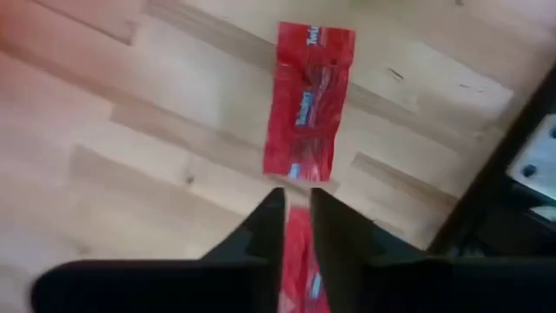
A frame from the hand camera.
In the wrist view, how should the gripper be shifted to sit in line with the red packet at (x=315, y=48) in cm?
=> 1.5 cm right and 5.7 cm up.
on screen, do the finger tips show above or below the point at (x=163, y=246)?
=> Above.
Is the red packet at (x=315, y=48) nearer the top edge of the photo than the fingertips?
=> Yes.
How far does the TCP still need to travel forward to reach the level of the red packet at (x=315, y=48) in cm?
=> Approximately 10.5 cm.
